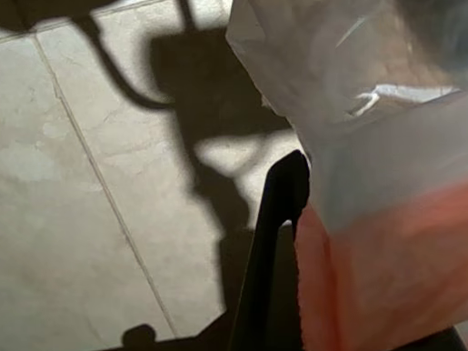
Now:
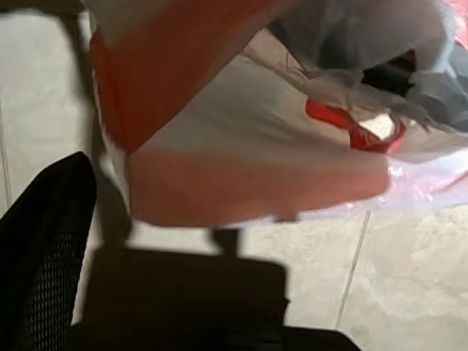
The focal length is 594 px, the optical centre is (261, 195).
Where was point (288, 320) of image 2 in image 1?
hidden
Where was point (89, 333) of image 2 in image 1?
[237, 319]
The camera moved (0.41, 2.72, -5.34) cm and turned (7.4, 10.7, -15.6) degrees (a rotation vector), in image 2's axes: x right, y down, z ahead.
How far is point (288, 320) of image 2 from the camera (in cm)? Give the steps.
In image 1: hidden, so can't triangulate
Estimated depth ≈ 59.7 cm
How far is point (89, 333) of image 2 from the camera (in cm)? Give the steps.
In image 1: (237, 319)
Lens distortion: small
With the camera's turn undone = (237, 319) rotated by (-7.4, -10.7, 15.6) degrees = (76, 379)
Disparity in y = 379 - 333 = 46 px
Pixels from centre = 379 - 195 = 184 px
Depth = (focal length × move down - pixels from centre × move ahead) / disparity = (594 × 2.72 - 184 × (-5.34)) / 46 = (1615.68 - (-982.56)) / 46 = 2598.24 / 46 = 56.5 cm
